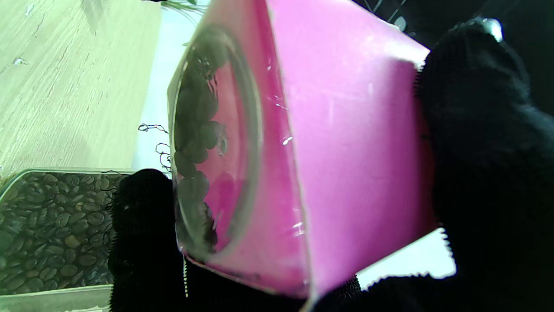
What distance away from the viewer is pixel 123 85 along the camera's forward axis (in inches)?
17.67

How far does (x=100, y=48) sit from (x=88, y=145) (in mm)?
141

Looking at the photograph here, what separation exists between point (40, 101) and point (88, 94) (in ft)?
0.33

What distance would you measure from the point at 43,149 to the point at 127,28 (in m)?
0.34

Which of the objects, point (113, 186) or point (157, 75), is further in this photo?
point (157, 75)

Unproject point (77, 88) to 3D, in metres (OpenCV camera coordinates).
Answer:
(-0.232, -0.080, 0.278)

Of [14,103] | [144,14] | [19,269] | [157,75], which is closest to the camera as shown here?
[19,269]

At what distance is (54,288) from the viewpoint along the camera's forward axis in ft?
0.52

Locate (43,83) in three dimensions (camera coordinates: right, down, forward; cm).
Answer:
(-21.2, -6.7, 21.5)

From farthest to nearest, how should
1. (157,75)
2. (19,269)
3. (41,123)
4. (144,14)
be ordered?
(157,75), (144,14), (41,123), (19,269)

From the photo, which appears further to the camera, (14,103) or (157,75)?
(157,75)

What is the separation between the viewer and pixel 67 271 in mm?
162

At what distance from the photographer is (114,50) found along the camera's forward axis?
0.39 m

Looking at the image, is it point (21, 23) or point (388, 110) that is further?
point (21, 23)

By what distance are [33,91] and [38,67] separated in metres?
0.02

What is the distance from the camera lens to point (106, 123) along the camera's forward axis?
0.37m

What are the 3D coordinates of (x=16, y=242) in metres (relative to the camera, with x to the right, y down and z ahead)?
(-0.170, 0.057, 0.153)

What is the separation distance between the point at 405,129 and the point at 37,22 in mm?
296

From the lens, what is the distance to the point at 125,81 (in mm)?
460

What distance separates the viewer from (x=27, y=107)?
0.20 meters

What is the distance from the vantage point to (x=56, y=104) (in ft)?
0.77

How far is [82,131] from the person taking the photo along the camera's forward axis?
295 mm

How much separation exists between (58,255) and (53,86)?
167 mm
